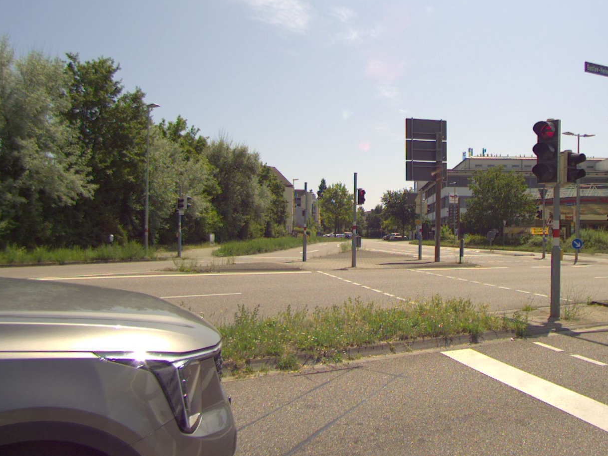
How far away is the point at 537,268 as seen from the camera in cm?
1852

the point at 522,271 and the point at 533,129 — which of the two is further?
the point at 522,271

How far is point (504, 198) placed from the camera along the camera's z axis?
5370 cm

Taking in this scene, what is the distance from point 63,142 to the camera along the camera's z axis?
80.2ft

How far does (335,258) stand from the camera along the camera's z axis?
21.3 metres

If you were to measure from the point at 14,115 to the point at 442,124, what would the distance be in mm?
19269

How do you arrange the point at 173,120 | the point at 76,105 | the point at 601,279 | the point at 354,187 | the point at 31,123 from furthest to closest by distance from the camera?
the point at 173,120 → the point at 76,105 → the point at 31,123 → the point at 354,187 → the point at 601,279

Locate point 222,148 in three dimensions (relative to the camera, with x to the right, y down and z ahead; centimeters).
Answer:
(-726, -689, 4488)

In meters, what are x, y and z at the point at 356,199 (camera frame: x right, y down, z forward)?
(2.09, -1.06, 19.07)

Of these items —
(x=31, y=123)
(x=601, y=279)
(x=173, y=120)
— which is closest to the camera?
(x=601, y=279)

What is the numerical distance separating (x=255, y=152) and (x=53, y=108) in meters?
22.3

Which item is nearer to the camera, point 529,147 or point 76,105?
point 529,147

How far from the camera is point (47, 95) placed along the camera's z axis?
85.6ft

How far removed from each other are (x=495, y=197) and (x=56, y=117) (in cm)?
4716

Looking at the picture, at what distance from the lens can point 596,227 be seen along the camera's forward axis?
158ft

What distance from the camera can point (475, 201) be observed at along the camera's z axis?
56044 millimetres

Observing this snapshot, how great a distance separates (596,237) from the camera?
47.4 meters

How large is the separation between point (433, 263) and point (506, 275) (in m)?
4.36

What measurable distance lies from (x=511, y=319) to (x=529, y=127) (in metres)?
3.64

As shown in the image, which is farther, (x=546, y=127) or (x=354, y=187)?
(x=354, y=187)

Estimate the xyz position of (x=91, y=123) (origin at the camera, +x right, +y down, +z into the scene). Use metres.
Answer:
(-10.99, -5.21, 26.55)

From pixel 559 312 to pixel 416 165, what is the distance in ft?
51.6

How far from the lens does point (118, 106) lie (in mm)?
25894
